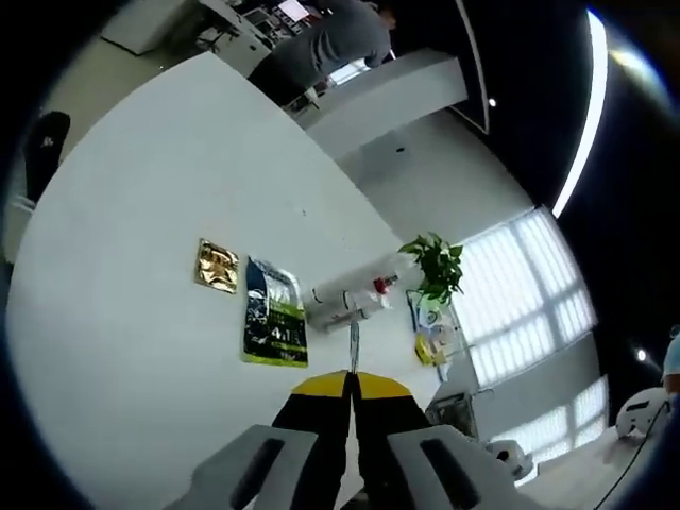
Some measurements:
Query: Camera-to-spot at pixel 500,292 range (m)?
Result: 2.16 metres
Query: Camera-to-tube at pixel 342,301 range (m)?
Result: 0.33 metres
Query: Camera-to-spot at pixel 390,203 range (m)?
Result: 2.93 metres
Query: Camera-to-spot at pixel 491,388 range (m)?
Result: 1.92 metres
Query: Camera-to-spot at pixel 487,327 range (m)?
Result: 2.14 metres
